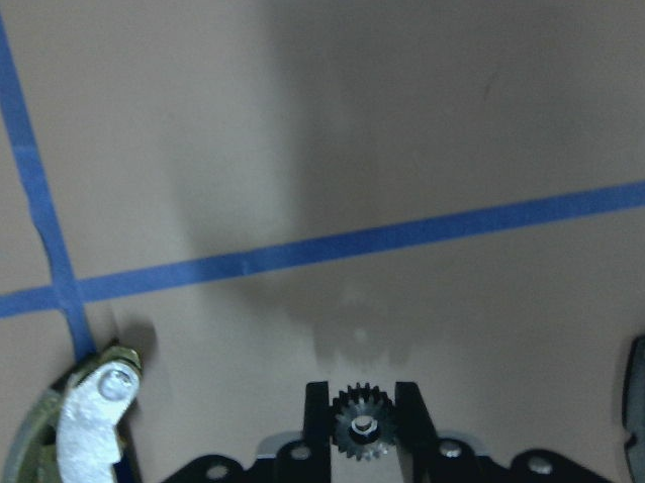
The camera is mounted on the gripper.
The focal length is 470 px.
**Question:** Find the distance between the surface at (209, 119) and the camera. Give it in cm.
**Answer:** Approx. 17.0 cm

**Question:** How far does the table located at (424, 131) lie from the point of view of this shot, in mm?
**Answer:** Approx. 171 mm

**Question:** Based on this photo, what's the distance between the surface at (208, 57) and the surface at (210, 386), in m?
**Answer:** Approx. 0.127 m

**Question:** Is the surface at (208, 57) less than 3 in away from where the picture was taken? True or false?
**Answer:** False

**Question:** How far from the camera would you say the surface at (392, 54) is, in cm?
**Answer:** Approx. 16.6 cm

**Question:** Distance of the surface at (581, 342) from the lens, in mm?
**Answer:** Approx. 187 mm

